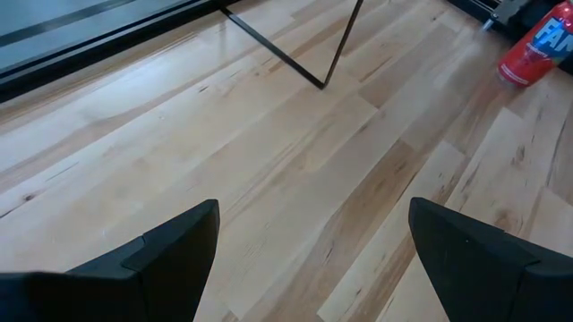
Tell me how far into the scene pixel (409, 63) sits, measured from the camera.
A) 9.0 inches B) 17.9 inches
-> B
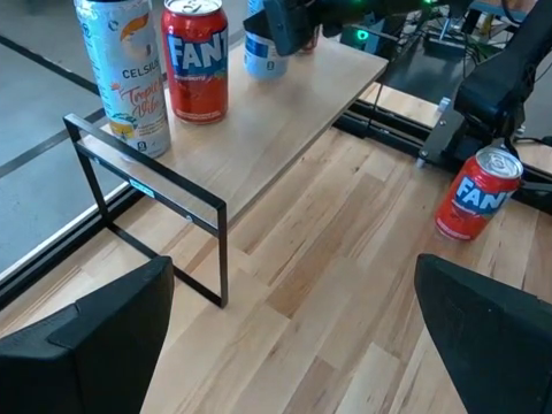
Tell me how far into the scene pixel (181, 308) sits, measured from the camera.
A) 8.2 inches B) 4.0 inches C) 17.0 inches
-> C
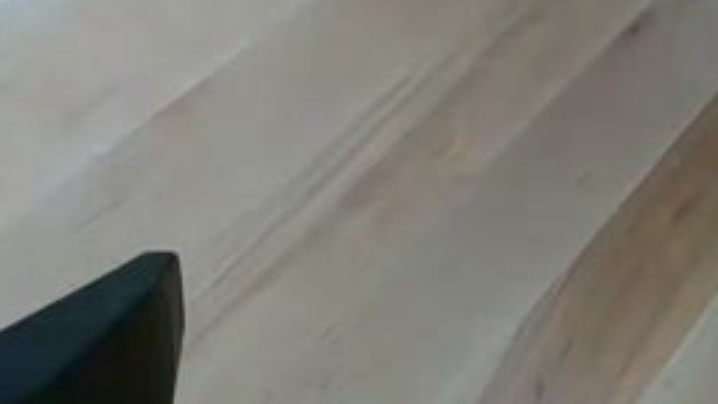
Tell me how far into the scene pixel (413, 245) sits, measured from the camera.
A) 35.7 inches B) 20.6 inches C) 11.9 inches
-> C
